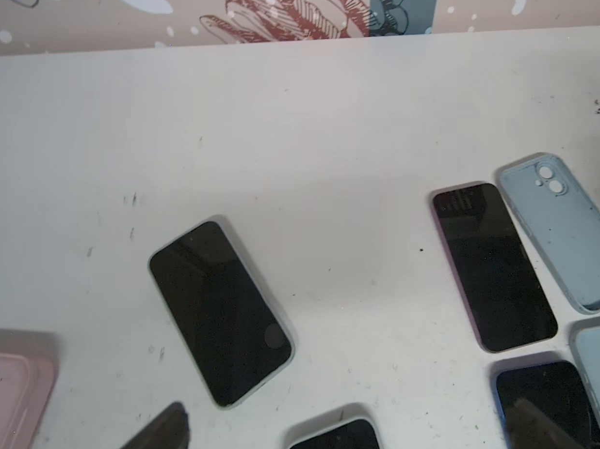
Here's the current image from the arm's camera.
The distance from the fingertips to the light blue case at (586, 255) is 31.8 centimeters.
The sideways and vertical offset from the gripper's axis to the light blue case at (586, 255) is 23.0 centimeters to the right and 7.2 centimeters down.
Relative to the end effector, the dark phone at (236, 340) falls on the left.
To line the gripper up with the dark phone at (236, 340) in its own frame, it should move 9.1 centimeters to the left and 11.0 centimeters down.
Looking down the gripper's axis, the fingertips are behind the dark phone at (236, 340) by 14.3 centimeters.
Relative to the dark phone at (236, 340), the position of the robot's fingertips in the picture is lower.
